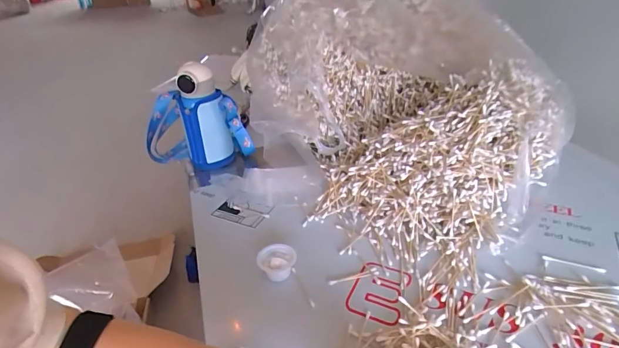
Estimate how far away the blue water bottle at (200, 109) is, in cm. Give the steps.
Edges: (145, 147), (255, 147)
Physical span: about 22.5 cm
Span in the image = 255 - 145 = 110 px
Focal length: about 370 px
Distance = focal length * physical span / span in the image = 370 * 22.5 / 110 = 75.7 cm
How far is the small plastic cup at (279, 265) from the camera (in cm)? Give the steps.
Edges: (256, 260), (296, 260)
Physical span: about 5.6 cm
Span in the image = 296 - 256 = 40 px
Distance = focal length * physical span / span in the image = 370 * 5.6 / 40 = 51.8 cm
